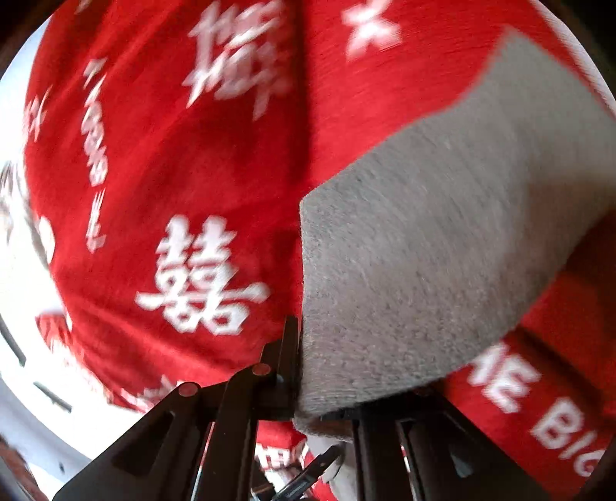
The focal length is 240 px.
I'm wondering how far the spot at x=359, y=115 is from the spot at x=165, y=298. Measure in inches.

14.7 in

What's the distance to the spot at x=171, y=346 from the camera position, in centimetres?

38.1 cm.

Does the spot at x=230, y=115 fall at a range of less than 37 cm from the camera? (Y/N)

Y

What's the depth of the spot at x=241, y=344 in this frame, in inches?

About 14.7 in from the camera.

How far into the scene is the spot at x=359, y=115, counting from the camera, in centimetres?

17.0 cm, roughly.

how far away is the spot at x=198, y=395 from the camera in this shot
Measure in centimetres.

The depth is 6.3 cm.

